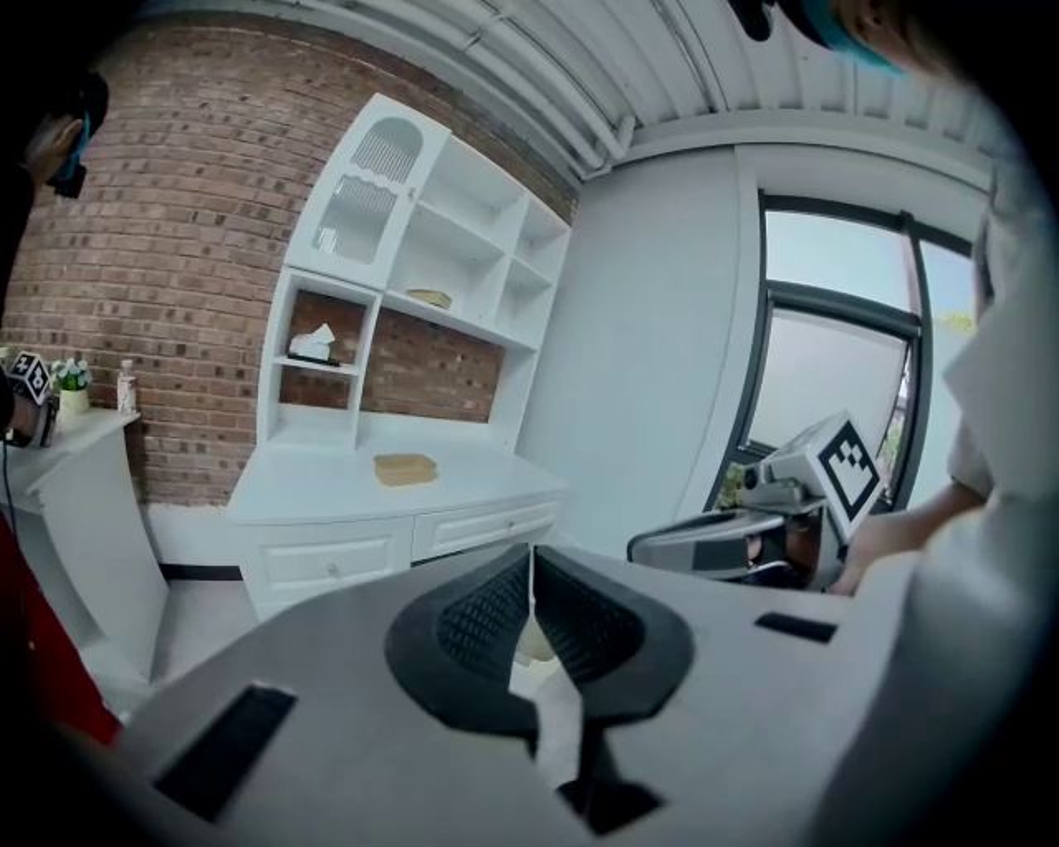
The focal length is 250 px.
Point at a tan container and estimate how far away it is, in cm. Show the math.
Pixel: (406, 472)
Edge pixels: (374, 470), (436, 470)
Apparent size = 436 - 374 = 62 px
Real size ≈ 16.5 cm
Depth = focal length · real size / apparent size = 250 · 16.5 / 62 = 66.5 cm
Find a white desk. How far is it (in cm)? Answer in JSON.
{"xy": [316, 492], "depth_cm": 45.1}
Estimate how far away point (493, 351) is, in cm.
136.7
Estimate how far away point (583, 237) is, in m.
1.455
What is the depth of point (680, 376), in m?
1.005
